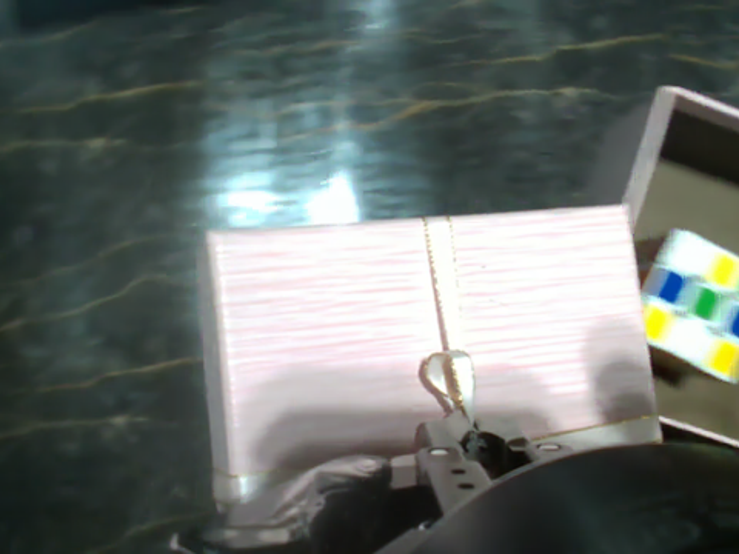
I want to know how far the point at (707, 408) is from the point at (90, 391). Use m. 0.329 m
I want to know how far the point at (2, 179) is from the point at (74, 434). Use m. 0.139 m
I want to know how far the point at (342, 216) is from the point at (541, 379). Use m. 0.204 m
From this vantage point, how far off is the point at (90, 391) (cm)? 36.0 cm
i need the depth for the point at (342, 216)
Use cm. 37.6 cm
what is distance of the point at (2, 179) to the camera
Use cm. 36.3 cm
